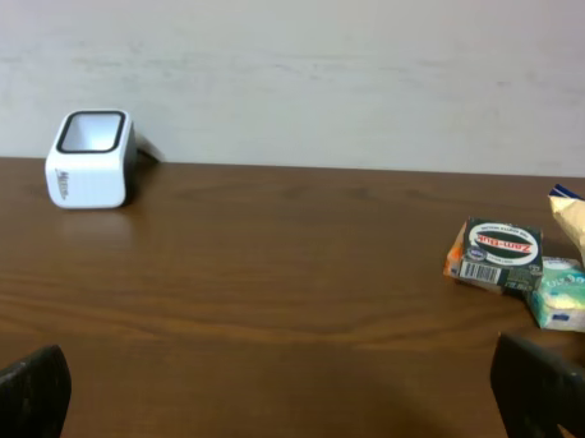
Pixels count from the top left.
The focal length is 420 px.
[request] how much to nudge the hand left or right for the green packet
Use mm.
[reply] 240 mm to the right, approximately.
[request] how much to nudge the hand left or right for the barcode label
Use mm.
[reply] 183 mm to the right, approximately.
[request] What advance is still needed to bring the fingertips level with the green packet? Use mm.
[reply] Roughly 206 mm.
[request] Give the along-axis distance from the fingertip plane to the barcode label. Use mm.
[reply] I'd say 249 mm.
